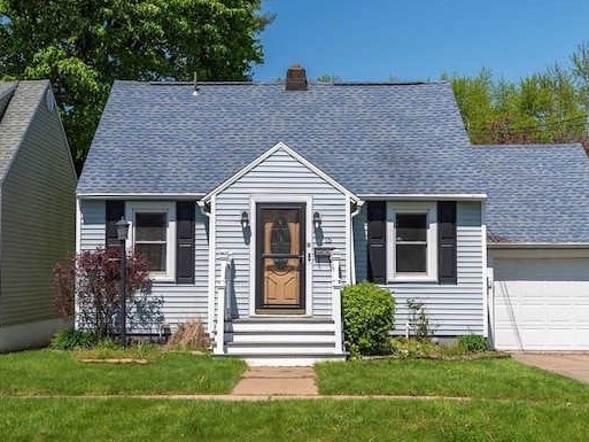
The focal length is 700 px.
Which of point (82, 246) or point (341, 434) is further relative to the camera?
point (82, 246)

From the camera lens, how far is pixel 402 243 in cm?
1422

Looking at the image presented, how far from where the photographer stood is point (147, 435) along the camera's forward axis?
7060mm

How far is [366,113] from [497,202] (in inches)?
148

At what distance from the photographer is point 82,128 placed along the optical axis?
2390cm

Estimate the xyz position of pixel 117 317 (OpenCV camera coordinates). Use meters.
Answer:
(-3.55, 1.94, 14.08)

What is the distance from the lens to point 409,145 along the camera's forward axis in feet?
50.5

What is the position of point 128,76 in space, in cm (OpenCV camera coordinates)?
(-575, -500, 2421)

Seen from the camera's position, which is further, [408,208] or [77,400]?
[408,208]

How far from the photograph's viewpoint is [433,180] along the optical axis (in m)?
14.3

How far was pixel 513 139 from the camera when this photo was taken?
33278 millimetres

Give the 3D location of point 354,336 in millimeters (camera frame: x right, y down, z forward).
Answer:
(1059, 2054, 12297)

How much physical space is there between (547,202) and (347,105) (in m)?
5.26

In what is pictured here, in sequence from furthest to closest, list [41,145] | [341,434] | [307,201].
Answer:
[41,145] → [307,201] → [341,434]

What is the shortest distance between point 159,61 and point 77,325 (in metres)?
12.7

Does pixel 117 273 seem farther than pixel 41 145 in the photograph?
No

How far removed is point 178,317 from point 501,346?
707 cm

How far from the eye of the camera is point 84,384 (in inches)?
370

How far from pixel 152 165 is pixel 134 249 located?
1874mm

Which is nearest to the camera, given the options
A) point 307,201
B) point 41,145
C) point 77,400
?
point 77,400

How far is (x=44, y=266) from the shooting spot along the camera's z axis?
1674 cm

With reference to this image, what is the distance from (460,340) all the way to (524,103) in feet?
79.6

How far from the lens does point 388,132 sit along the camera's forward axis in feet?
51.9
